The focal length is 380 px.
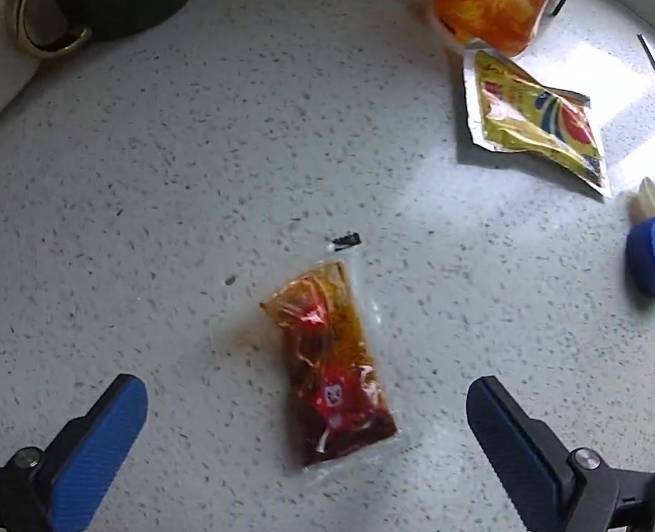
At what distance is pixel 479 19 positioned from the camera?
0.154 metres

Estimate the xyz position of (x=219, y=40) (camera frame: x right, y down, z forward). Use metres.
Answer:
(-0.053, -0.115, 0.163)

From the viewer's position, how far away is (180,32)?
16.2 cm

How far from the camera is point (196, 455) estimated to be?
0.386 feet

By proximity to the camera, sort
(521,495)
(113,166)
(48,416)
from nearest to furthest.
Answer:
(521,495)
(48,416)
(113,166)

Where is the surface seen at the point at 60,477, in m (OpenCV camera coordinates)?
(-0.054, 0.044, 0.055)

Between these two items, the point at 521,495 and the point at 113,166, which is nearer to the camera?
the point at 521,495

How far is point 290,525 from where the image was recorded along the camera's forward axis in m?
0.115

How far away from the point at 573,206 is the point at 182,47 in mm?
214

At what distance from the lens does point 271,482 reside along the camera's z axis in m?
0.119

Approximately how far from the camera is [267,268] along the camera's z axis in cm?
13.7

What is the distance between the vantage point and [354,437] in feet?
0.400

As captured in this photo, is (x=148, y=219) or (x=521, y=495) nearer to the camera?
(x=521, y=495)

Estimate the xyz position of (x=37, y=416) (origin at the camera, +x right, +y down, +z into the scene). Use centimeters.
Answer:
(-11.6, 6.1, 11.1)

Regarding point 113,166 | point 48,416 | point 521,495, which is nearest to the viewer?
point 521,495

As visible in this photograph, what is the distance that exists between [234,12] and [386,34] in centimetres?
8.3

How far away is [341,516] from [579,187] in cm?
19.1

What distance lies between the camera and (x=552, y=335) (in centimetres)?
14.4

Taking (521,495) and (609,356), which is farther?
(609,356)

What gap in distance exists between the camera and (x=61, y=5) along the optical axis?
0.398 ft

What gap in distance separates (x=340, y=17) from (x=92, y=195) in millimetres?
156

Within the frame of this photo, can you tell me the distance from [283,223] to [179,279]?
44 mm

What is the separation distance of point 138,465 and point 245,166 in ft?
0.406
